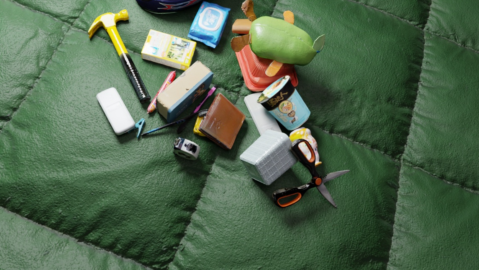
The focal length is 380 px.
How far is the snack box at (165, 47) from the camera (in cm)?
110.0
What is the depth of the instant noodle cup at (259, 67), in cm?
111.4
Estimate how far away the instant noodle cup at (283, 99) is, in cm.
103.6
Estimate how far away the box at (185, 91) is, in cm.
102.0
